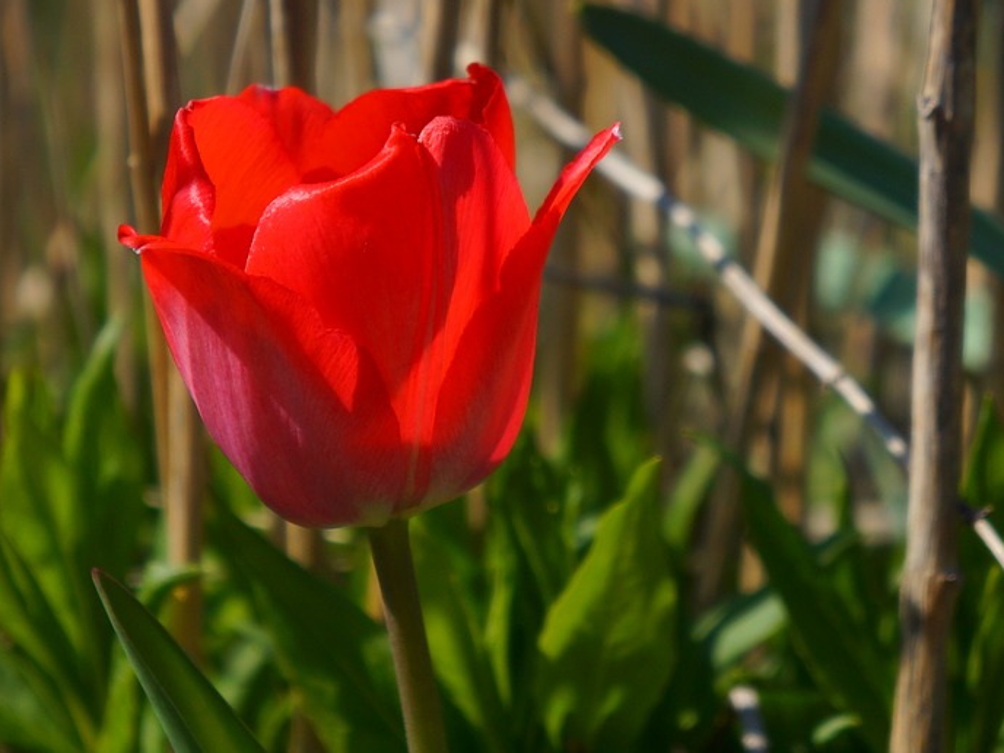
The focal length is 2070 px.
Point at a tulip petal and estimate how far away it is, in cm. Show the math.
Pixel: (502, 346)
Endpoints: (435, 504), (615, 126)
Span in pixels = √((615 - 435)² + (504 - 126)²) = 419 px
Physical span ≈ 5.4 cm
Depth = focal length × physical span / span in pixels = 2070 × 5.4 / 419 = 26.7 cm
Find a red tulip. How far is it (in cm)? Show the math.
Pixel: (353, 289)
Endpoints: (353, 102), (364, 524)
Span in pixels = √((364 - 353)² + (524 - 102)²) = 422 px
Physical span ≈ 5.4 cm
Depth = focal length × physical span / span in pixels = 2070 × 5.4 / 422 = 26.5 cm
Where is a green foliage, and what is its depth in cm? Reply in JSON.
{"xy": [829, 156], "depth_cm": 38.0}
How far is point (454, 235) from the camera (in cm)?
26.6
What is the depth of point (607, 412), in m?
0.47
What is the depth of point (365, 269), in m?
0.26
